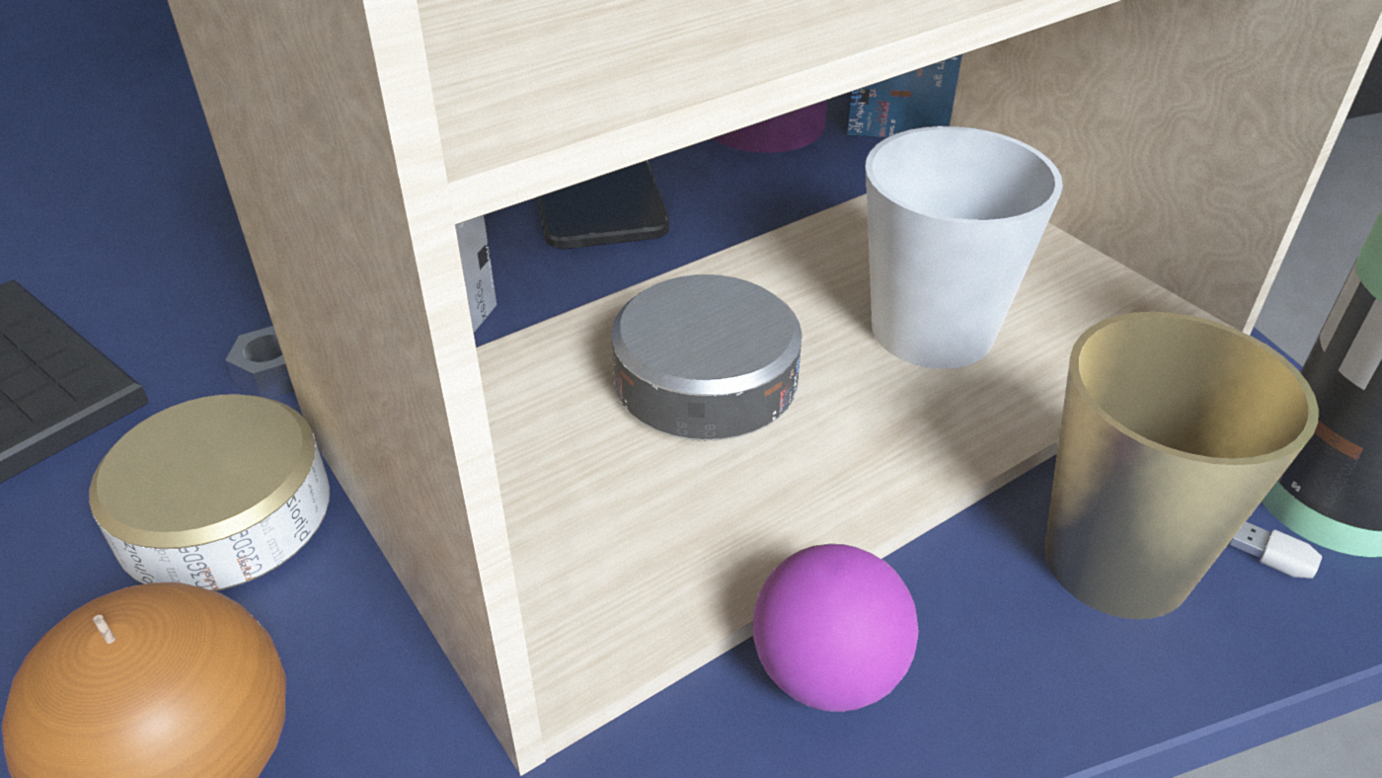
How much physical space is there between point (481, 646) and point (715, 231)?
34.0cm

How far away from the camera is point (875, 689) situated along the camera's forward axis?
0.348 metres

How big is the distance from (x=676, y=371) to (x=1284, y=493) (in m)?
0.256

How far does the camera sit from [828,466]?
453mm

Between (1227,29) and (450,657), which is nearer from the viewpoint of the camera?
(450,657)

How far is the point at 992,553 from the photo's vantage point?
0.430 m

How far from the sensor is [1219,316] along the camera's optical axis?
20.90 inches

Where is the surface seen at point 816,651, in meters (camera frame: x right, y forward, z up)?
(0.041, 0.341, -0.084)

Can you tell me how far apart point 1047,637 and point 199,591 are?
0.298m

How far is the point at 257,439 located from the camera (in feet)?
1.406

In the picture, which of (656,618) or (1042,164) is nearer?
(656,618)

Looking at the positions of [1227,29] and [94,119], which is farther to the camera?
[94,119]

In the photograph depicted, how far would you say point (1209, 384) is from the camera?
39.7cm

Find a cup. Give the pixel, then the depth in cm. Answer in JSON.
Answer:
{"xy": [1148, 493], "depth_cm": 35.3}

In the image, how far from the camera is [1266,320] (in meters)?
1.744

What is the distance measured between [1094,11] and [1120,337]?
0.708 feet

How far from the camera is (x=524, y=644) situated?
31.6 centimetres

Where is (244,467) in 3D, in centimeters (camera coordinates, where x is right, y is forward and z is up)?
(-17.6, 41.7, -3.1)
